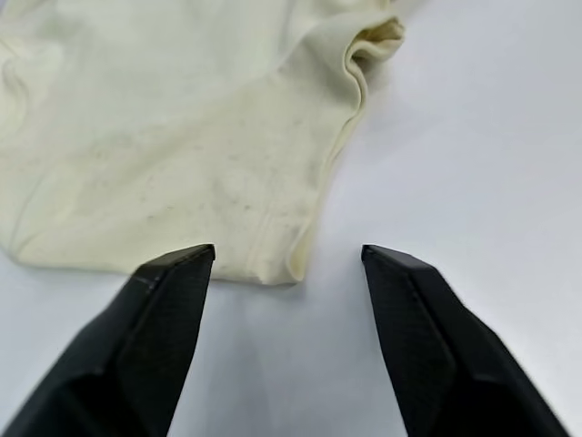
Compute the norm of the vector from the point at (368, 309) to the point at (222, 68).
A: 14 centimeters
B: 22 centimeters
A
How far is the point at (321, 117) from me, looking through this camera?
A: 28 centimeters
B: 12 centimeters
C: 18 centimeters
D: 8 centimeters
B
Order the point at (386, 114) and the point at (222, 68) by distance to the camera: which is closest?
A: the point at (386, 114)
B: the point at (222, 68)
A
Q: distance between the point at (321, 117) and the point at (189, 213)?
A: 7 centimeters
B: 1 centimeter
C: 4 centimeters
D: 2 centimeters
A
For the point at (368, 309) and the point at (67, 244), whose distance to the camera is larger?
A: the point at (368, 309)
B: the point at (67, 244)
B
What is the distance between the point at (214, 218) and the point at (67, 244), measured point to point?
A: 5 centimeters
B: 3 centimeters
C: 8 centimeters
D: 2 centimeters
C
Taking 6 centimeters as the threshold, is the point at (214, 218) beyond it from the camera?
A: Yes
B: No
A
